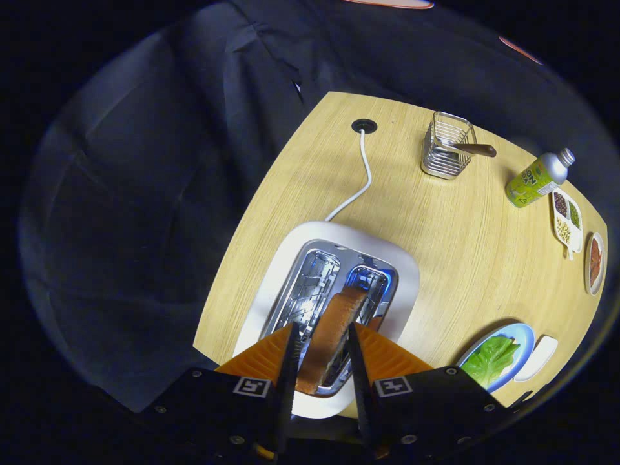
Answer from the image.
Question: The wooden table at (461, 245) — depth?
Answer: Approx. 29.4 cm

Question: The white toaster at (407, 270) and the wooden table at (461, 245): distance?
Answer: Approx. 22.7 cm

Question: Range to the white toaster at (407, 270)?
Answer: Approx. 15.5 cm

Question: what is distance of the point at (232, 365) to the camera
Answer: Approx. 8.0 cm

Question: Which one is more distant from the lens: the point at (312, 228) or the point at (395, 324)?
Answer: The point at (312, 228)

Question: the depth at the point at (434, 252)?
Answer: Approx. 30.5 cm

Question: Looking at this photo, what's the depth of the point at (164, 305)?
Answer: Approx. 51.7 cm

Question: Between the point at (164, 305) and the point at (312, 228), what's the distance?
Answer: Approx. 62.9 cm

